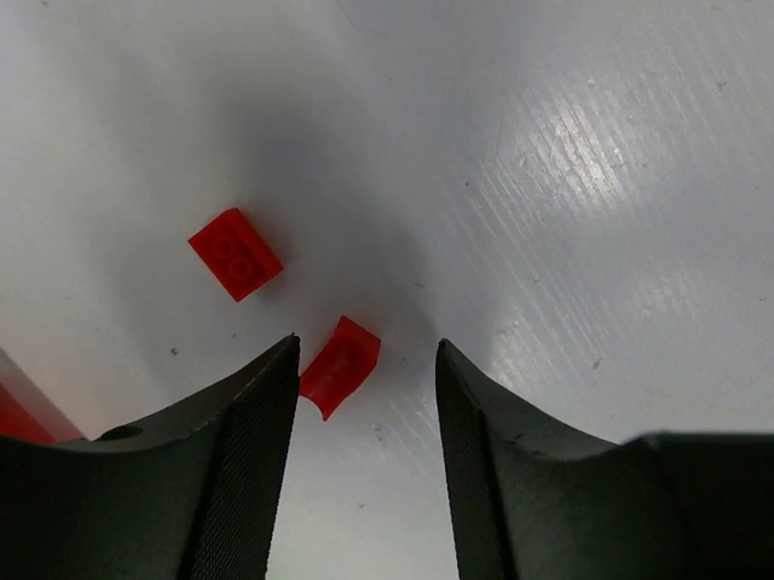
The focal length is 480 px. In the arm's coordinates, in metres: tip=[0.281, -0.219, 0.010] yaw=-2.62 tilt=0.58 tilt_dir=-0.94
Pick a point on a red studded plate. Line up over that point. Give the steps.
Red studded plate: pixel (236, 253)
Where the gripper would land: (366, 349)
Gap right in the picture: about -0.038 m
Gap up in the picture: about 0.030 m
Picture right, in the arm's axes = (cos(yaw), sin(yaw)) = (cos(-2.62), sin(-2.62)) = (-0.867, -0.498)
Picture up, in the arm's axes = (-sin(yaw), cos(yaw)) = (0.498, -0.867)
Move = gap right * picture right + gap up * picture up = -0.038 * (-0.867, -0.498) + 0.030 * (0.498, -0.867) = (0.048, -0.007) m
Goal = tip + move = (0.281, -0.219) + (0.048, -0.007) = (0.329, -0.226) m
Length of the move = sqrt(0.048^2 + (-0.007)^2) = 0.049 m
Lined up before the move (within 0.02 m)? 0.049 >= 0.02, so no
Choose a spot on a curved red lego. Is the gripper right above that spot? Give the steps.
Curved red lego: pixel (340, 366)
Where the gripper would land: (366, 349)
Gap right in the picture: about -0.007 m
Gap up in the picture: about -0.005 m
Picture right, in the arm's axes = (cos(yaw), sin(yaw)) = (cos(-2.62), sin(-2.62)) = (-0.867, -0.498)
Picture up, in the arm's axes = (-sin(yaw), cos(yaw)) = (0.498, -0.867)
Move = gap right * picture right + gap up * picture up = -0.007 * (-0.867, -0.498) + (-0.005) * (0.498, -0.867) = (0.004, 0.008) m
Goal = tip + move = (0.281, -0.219) + (0.004, 0.008) = (0.285, -0.211) m
Length of the move = sqrt(0.004^2 + 0.008^2) = 0.009 m
Lined up (within 0.02 m)? 0.009 < 0.02, so yes
